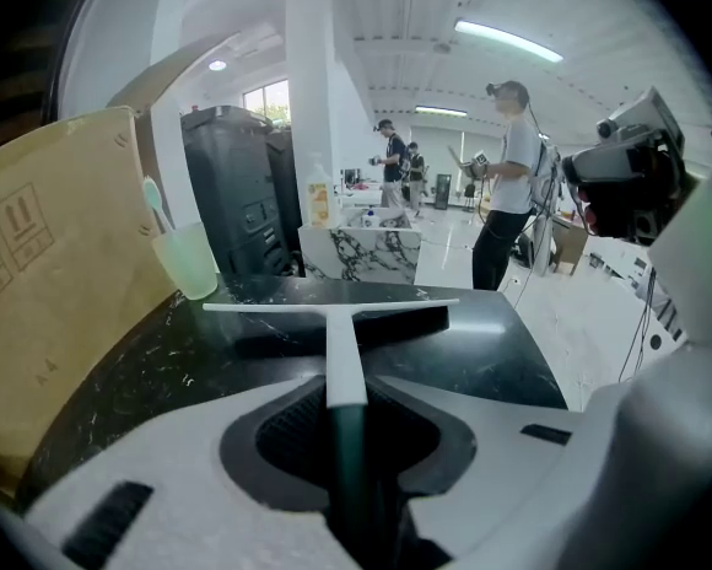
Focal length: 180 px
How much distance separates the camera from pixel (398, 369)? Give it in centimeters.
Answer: 14.3 cm
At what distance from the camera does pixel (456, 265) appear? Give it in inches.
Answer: 87.2 in
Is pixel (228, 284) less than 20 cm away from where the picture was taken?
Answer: no
